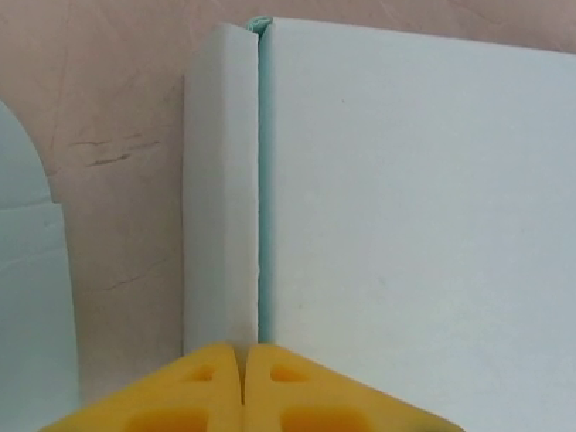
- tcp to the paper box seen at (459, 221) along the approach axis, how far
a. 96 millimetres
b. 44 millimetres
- b
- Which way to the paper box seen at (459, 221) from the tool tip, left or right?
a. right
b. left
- a
